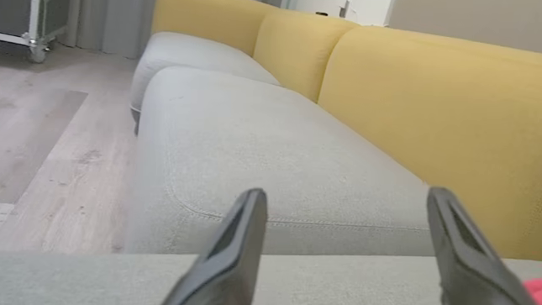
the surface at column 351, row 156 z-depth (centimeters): 81.9
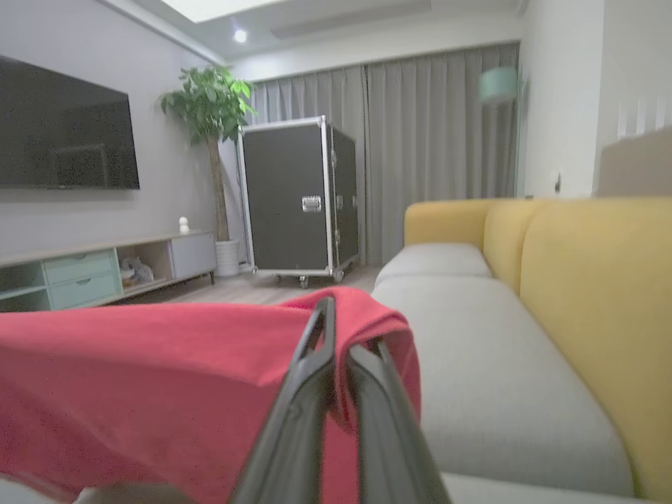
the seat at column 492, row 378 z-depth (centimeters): 62.1
